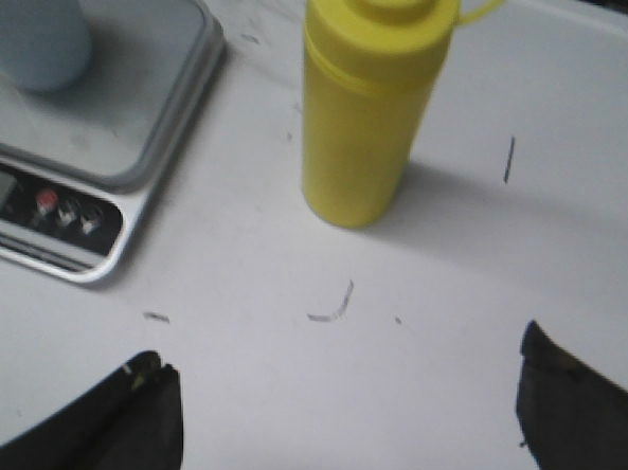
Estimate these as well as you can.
Which side of centre would the scale at (88,147) appear on in a copy of this photo wrongly mirrored left-to-right twice, left or right?
left
Which side of the cup at (46,41) do I put my fingers on to slide it farther from the gripper, right or left, in the camera view?
right
To push the cup at (46,41) toward the bottle at (375,53), which side of the cup at (46,41) does my hand go on, left or right, from the camera's view?
left
